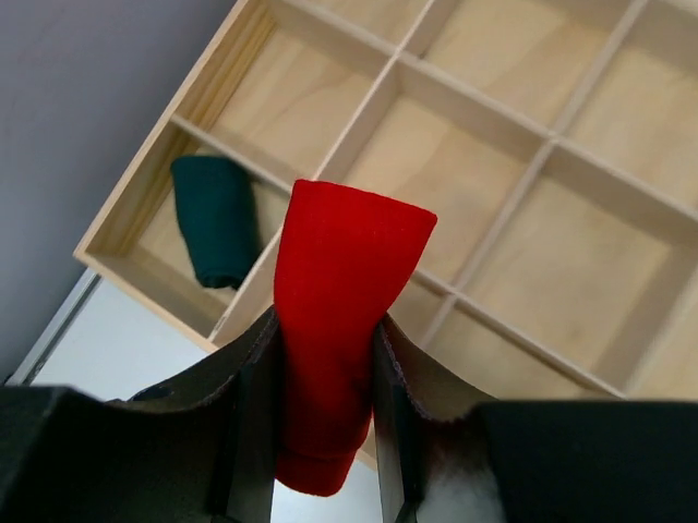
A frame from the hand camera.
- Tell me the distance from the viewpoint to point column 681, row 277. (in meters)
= 0.266
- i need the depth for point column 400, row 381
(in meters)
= 0.084
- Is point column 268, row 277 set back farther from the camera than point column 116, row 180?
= no
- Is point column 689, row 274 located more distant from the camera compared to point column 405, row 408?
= yes
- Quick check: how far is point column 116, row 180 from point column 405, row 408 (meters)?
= 0.351
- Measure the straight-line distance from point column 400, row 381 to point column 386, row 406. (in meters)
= 0.016
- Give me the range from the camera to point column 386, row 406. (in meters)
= 0.098
